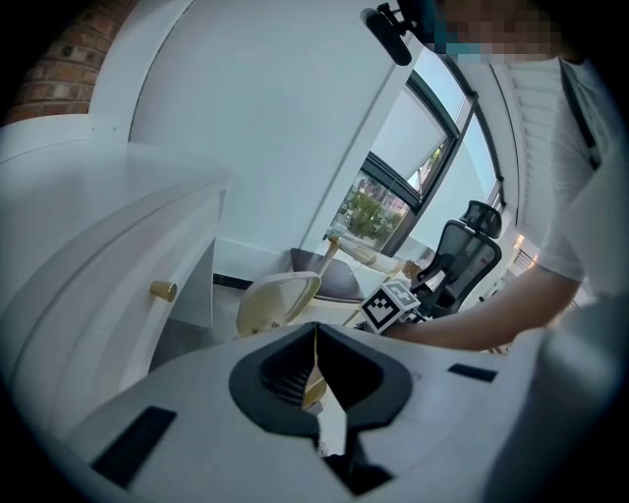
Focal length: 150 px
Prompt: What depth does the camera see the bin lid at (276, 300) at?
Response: 33.4 centimeters

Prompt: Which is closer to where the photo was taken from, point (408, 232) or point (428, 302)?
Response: point (428, 302)

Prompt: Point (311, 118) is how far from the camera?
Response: 52.0 centimeters

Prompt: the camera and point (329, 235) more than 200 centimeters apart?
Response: no

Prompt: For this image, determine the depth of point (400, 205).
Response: 125.9 centimeters

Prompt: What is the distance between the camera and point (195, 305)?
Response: 50.7 centimeters

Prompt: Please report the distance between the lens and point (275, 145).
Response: 55.5 centimeters

